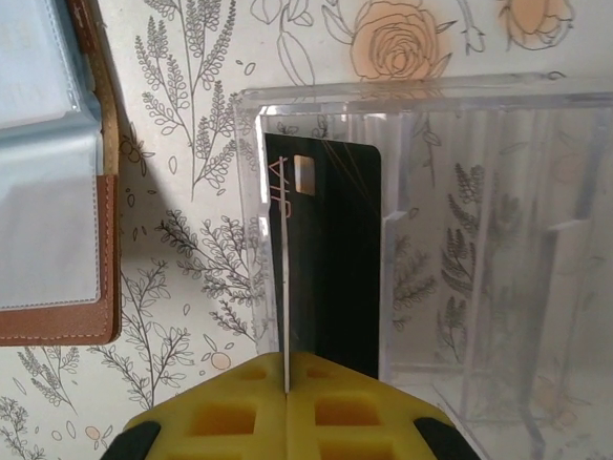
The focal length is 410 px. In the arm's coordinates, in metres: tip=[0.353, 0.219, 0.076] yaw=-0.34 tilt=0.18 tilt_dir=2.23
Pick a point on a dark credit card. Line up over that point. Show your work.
Dark credit card: at (329, 270)
Going straight down, the gripper lands at: (298, 306)
Gap right in the image ≈ 0.009 m
Gap up in the image ≈ 0.012 m
Image right, in the arm's axes = (cos(yaw), sin(yaw)) = (cos(-0.34), sin(-0.34)) = (0.943, -0.333)
Image up, in the arm's axes = (-sin(yaw), cos(yaw)) = (0.333, 0.943)
Move = gap right × image right + gap up × image up = 0.009 × (0.943, -0.333) + 0.012 × (0.333, 0.943) = (0.012, 0.008) m
Target = tip + move = (0.353, 0.219) + (0.012, 0.008) = (0.365, 0.227) m
Length of the move = √(0.012² + 0.008²) = 0.014 m
Lined up to begin with (within 0.02 m)? 0.014 < 0.02, so yes
